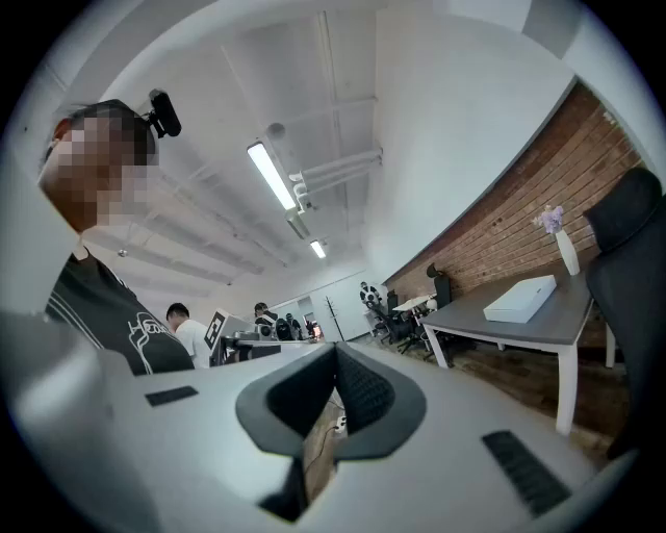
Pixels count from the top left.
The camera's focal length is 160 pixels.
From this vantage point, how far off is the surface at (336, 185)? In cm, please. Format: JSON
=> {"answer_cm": 267.7}
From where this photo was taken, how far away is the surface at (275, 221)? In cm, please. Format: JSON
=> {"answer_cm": 322.0}
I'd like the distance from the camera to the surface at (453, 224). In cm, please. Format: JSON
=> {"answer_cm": 131.1}
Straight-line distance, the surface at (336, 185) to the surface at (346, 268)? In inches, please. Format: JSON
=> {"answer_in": 121.0}
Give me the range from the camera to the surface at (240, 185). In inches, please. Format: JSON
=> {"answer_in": 83.0}
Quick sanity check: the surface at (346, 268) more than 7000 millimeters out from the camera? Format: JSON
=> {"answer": false}
